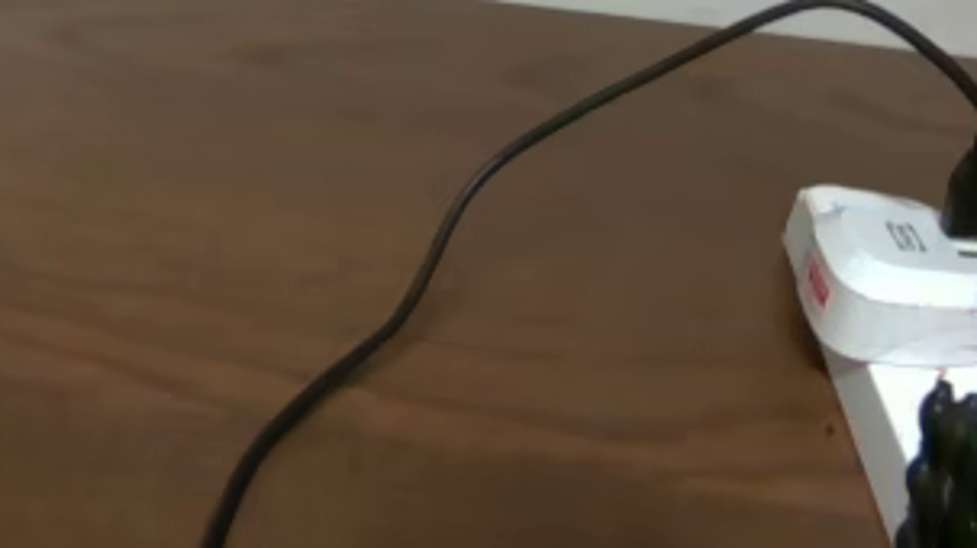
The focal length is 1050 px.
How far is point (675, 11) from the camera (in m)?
0.606
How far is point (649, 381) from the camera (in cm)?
34.7
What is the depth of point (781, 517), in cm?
30.1
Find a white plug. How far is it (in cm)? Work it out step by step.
Pixel: (917, 298)
Endpoints: (901, 361), (931, 210)
Size in the image = sqrt((931 - 901)^2 + (361 - 210)^2) = 154 px
Physical size ≈ 4.9 cm
Depth = focal length * physical size / size in the image = 1050 * 4.9 / 154 = 33.4 cm
